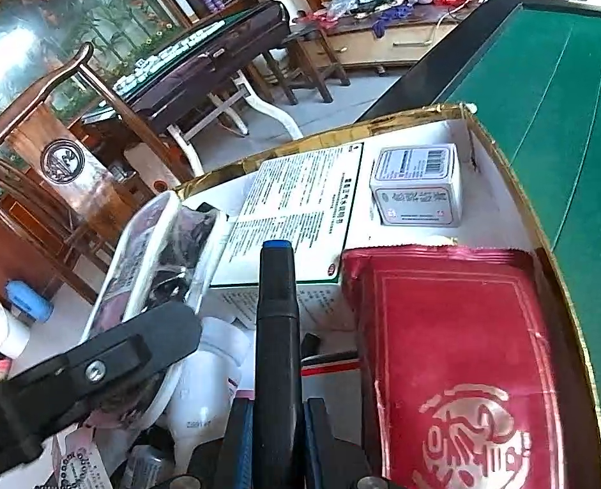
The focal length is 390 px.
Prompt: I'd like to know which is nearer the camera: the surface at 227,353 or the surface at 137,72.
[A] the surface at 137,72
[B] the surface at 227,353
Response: B

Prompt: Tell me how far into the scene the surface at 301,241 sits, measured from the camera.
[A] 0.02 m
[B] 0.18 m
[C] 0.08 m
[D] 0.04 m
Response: B

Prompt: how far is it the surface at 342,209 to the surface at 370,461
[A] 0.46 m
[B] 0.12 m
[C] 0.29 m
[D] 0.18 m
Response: B

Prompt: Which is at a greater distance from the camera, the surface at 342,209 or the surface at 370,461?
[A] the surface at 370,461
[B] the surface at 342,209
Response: B

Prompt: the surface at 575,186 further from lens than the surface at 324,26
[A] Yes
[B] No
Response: B

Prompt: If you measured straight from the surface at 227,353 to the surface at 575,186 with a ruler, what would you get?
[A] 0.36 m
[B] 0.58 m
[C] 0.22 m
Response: C

